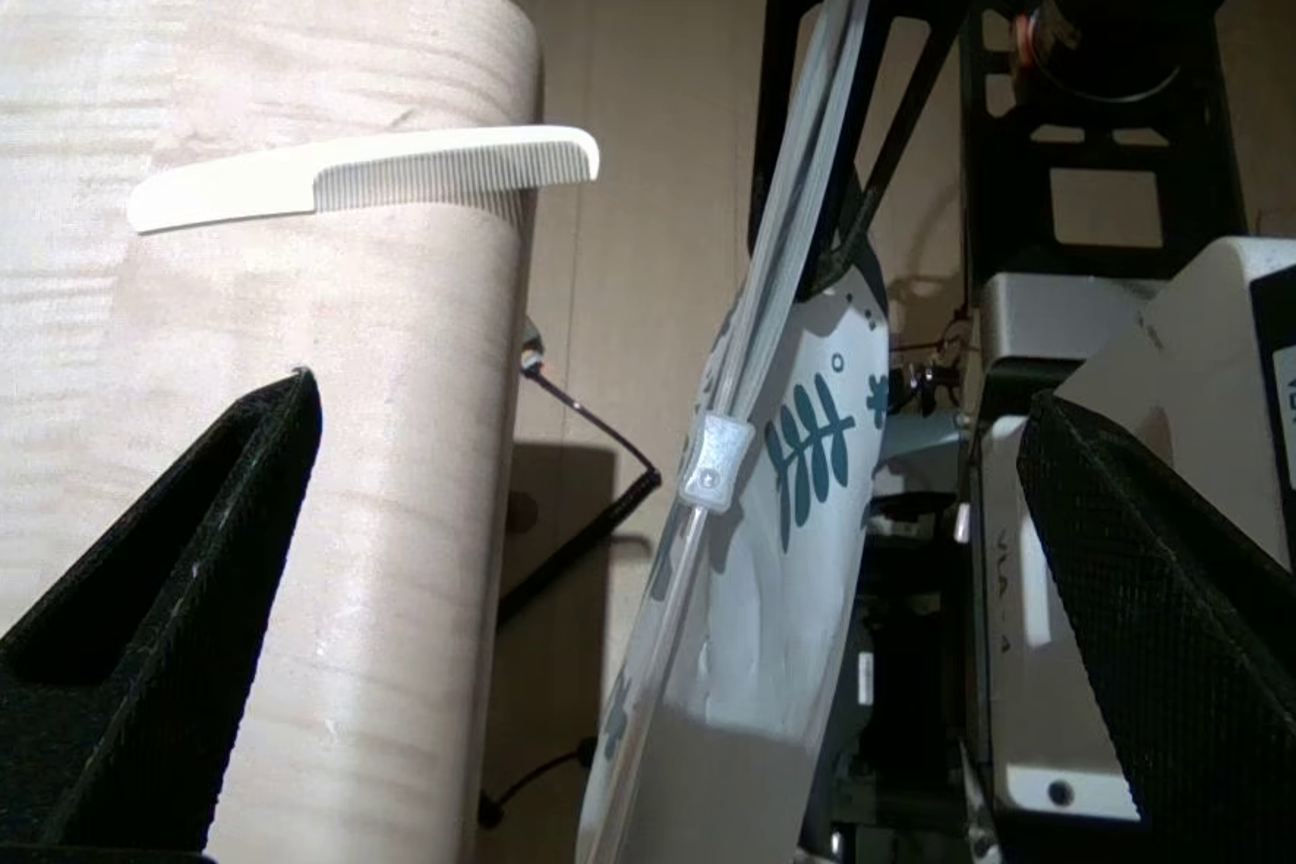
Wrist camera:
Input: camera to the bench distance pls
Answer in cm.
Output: 32.1 centimetres
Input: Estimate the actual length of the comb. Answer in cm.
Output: 17.0 centimetres
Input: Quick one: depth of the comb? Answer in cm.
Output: 34.0 centimetres
